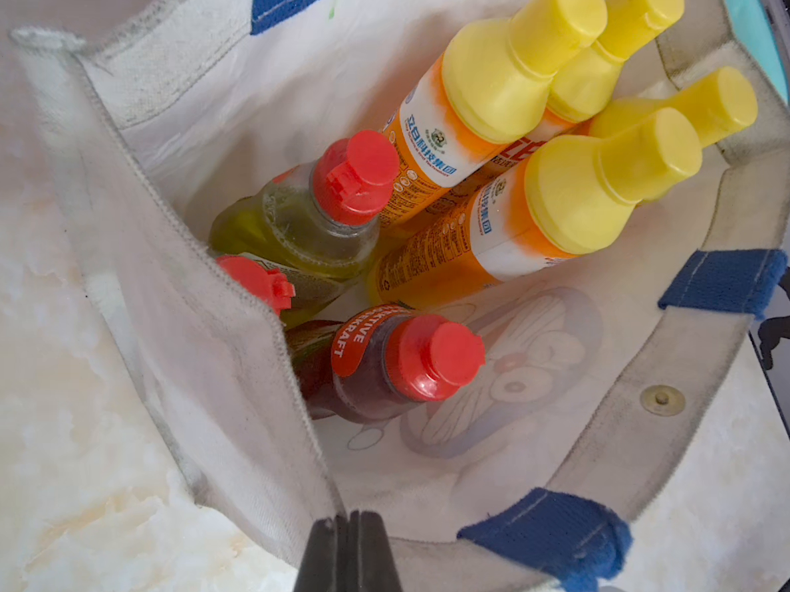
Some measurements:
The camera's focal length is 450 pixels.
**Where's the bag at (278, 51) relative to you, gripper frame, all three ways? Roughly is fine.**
2 cm left, 9 cm up, 14 cm forward

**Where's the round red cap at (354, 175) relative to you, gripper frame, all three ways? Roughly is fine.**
1 cm right, 5 cm up, 10 cm forward

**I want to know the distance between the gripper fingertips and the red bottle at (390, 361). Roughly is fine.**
8 cm

